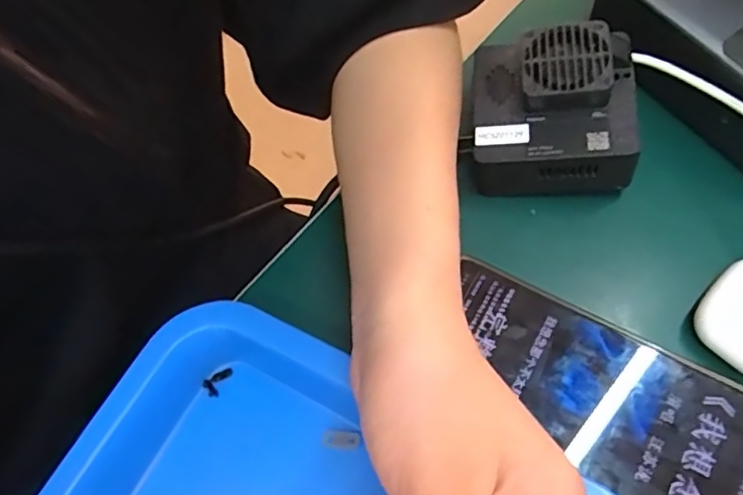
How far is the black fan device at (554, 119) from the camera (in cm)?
28.4
